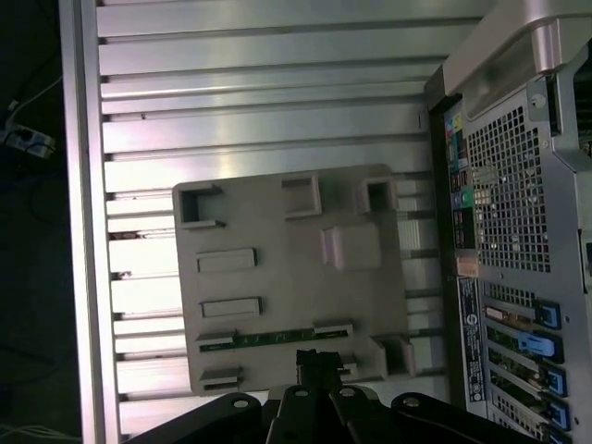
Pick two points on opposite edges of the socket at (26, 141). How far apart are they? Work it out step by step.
Actual size ≈ 7.3 cm
Edges: (23, 150), (31, 129)
Size in the image = √((31 - 23)² + (150 - 129)²) = 22 px
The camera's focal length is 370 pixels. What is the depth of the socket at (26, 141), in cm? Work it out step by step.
Distance from the camera = focal length · actual size / size in the image = 370 · 7.3 / 22 = 122.8 cm
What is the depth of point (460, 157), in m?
0.33
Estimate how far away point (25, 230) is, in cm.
114.7
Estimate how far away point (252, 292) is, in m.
0.35
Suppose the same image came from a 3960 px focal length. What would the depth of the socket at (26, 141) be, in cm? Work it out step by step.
Distance from the camera = focal length · actual size / size in the image = 3960 · 7.3 / 22 = 1314.0 cm
